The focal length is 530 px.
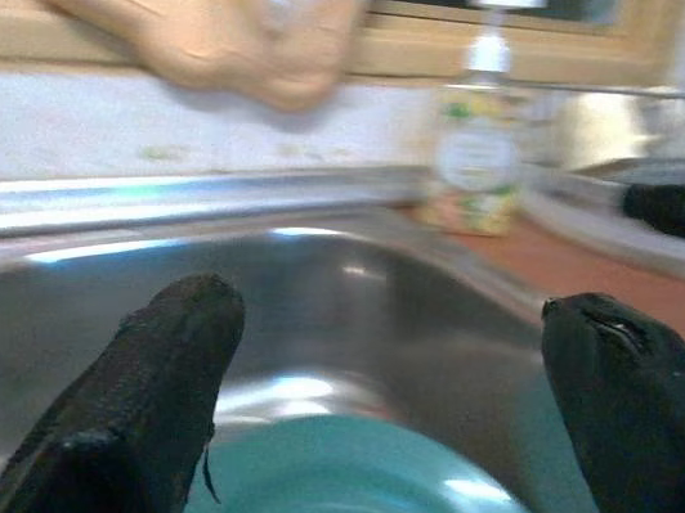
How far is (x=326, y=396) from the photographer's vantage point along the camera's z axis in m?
0.41

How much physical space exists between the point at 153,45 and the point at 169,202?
0.12 m

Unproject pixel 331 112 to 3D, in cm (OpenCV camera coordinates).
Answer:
(-1.0, -13.1, 47.5)

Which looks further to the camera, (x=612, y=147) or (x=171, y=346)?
(x=612, y=147)

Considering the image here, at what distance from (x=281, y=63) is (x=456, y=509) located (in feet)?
1.15

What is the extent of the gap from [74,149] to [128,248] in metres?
0.11

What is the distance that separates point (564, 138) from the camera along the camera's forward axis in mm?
544

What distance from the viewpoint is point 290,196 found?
450 millimetres

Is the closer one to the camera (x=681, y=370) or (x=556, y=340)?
(x=681, y=370)

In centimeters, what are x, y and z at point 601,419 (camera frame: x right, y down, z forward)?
(3.9, 2.4, 7.6)

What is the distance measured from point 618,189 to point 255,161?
32.5 cm

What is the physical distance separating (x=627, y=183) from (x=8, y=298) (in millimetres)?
504

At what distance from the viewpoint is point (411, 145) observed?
517 millimetres

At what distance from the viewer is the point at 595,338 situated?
0.263 ft

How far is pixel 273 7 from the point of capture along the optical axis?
0.41 m

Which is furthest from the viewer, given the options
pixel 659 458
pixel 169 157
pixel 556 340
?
pixel 169 157

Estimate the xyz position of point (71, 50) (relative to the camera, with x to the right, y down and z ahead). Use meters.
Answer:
(-0.203, -0.154, 0.392)

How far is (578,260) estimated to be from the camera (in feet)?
1.31

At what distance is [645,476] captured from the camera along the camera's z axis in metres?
0.07

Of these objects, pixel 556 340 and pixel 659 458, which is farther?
pixel 556 340

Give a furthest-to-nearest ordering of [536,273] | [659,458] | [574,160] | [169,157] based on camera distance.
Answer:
[574,160] → [169,157] → [536,273] → [659,458]

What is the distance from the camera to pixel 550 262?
1.289 feet

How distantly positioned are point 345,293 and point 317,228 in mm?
57
